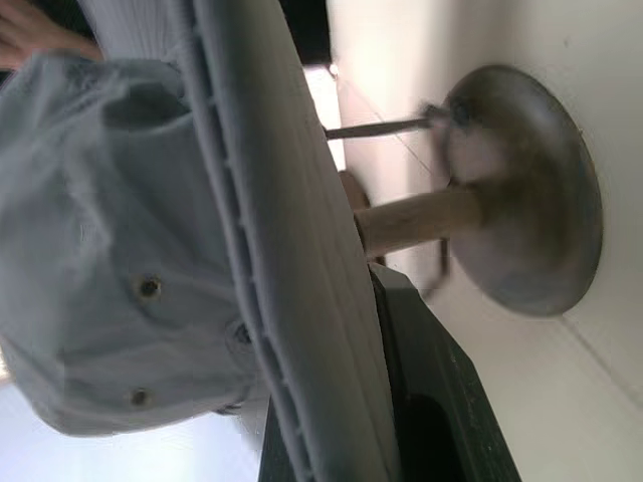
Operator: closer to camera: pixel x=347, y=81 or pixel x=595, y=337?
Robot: It looks like pixel x=595, y=337 is nearer.
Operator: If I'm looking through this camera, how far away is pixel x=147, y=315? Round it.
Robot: It's 10 centimeters away.
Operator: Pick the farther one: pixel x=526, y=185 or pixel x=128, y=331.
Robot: Farther: pixel x=526, y=185
